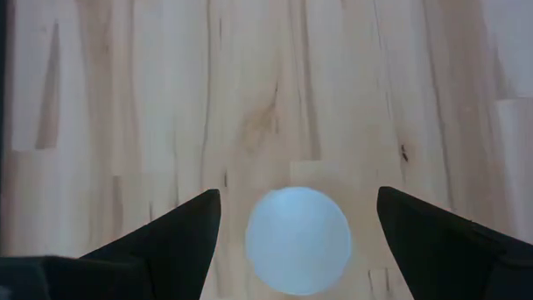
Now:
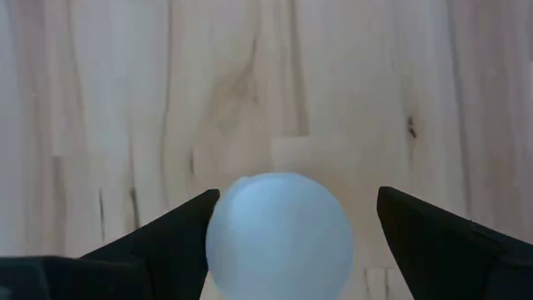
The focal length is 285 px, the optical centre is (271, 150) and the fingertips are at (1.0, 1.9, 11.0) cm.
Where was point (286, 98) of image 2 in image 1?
[302, 129]
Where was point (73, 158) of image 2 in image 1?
[128, 177]
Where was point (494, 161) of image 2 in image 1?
[473, 178]
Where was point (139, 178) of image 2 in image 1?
[182, 192]
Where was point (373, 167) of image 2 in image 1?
[373, 184]
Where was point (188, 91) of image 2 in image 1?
[223, 123]
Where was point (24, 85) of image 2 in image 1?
[91, 119]
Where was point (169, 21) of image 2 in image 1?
[208, 68]
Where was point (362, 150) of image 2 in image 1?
[364, 171]
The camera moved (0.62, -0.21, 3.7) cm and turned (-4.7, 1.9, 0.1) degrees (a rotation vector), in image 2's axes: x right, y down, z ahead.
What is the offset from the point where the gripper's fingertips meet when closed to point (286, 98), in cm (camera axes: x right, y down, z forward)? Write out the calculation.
Same point in image 1: (302, 129)
Lens distortion: small
With the camera's turn undone = (302, 129) rotated by (4.7, -1.9, -0.1) degrees = (293, 105)
Disparity in x = 293 - 286 = 7 px, too small to triangulate
Depth ~ 15.2 cm
Right of the camera = (x - centre x) * depth / focal length = (286 - 271) * 15.2 / 285 = 0.8 cm
Down from the camera = (y - centre y) * depth / focal length = (98 - 150) * 15.2 / 285 = -2.8 cm
From the fingertips = (right, down, depth) - fingertips = (0.8, -2.8, 15.2) - (1.0, 1.9, 11.0) = (-0.2, -4.7, 4.2) cm
Between the fingers? no
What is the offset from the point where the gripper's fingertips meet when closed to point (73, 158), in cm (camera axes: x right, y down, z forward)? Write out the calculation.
Same point in image 1: (128, 177)
Lens distortion: small
With the camera's turn undone = (128, 177) rotated by (4.7, -1.9, -0.1) degrees = (117, 154)
Disparity in x = 117 - 73 = 44 px
Pixels from centre = 117 - 271 = -154 px
Depth = (focal length * move right - pixels from centre * move ahead) / disparity = (285 * 0.62 - (-154) * 3.7) / 44 = (176.7 - (-569.8)) / 44 = 746.5 / 44 = 17.0 cm
Right of the camera ~ -12.0 cm
Down from the camera ~ 0.4 cm
From the fingertips = (right, down, depth) - fingertips = (-12.0, 0.4, 17.0) - (1.0, 1.9, 11.0) = (-13.0, -1.5, 6.0) cm
Between the fingers? no
